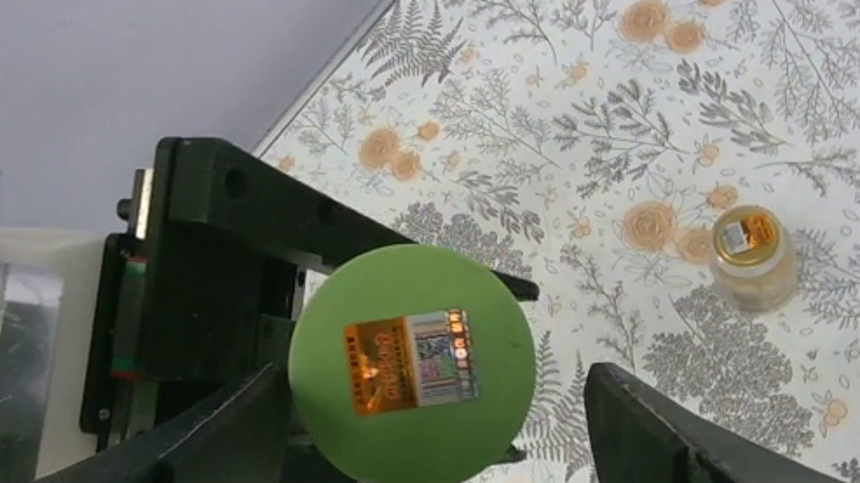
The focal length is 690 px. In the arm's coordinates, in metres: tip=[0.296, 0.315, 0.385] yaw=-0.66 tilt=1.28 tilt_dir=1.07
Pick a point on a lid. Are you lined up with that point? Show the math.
Lid: pixel (745, 232)
Spot straight below the gripper: (433, 382)
Offset right in the picture ≈ 0.058 m
Offset up in the picture ≈ 0.135 m
Picture right, in the arm's axes = (cos(yaw), sin(yaw)) = (cos(-0.66), sin(-0.66)) = (0.790, -0.613)
Picture up, in the arm's axes = (-sin(yaw), cos(yaw)) = (0.613, 0.790)
Move = offset right · picture right + offset up · picture up = 0.058 · (0.790, -0.613) + 0.135 · (0.613, 0.790) = (0.129, 0.071) m
Target = tip + move = (0.296, 0.315) + (0.129, 0.071) = (0.425, 0.386) m
Length of the move = √(0.129² + 0.071²) = 0.147 m
Lined up (within 0.02 m)? 0.147 ≥ 0.02, so no
